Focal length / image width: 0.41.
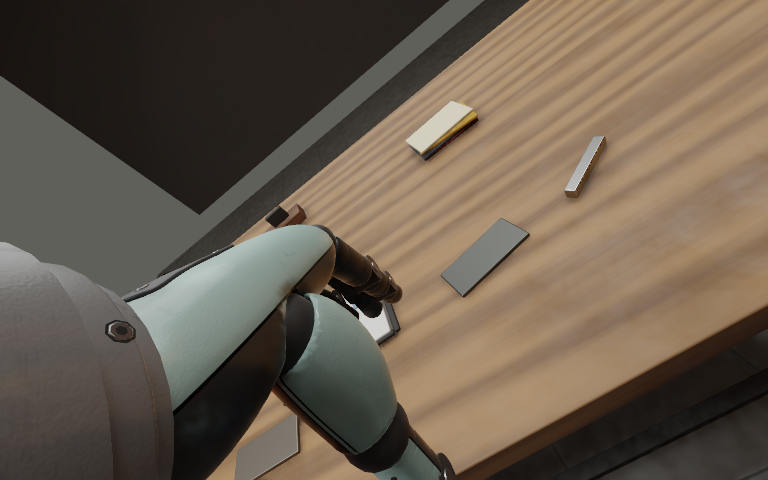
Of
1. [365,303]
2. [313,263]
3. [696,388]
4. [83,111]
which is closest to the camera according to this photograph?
[313,263]

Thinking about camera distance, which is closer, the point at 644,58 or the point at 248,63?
the point at 644,58

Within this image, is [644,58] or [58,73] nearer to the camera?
[644,58]

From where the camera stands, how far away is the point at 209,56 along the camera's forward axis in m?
3.692

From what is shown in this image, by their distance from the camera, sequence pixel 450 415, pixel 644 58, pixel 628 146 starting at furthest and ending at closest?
pixel 644 58 > pixel 628 146 > pixel 450 415

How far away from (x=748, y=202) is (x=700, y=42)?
269mm

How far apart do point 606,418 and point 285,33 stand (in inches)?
170.96

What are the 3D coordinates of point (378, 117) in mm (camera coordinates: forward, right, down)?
(3044, -50, -1121)

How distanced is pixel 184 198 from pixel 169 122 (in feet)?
3.347

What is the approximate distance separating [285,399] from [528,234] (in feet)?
1.205

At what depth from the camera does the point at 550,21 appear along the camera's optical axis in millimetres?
669

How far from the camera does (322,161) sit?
10.487 feet

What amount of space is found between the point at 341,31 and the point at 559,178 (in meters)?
4.217

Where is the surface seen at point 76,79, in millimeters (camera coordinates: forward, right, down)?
(3529, -3264, -1704)

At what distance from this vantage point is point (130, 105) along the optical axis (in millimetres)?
3776

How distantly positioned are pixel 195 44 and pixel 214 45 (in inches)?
7.44

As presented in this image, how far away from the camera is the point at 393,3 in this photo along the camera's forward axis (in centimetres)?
382.2

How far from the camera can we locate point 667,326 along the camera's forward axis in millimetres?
271

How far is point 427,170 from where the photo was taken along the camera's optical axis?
1.985 feet

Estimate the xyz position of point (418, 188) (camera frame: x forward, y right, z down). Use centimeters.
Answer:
(58.8, 6.1, -9.1)

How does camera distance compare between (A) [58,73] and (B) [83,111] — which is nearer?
(A) [58,73]

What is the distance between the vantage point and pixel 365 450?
9.5cm

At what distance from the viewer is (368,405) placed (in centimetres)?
9.1
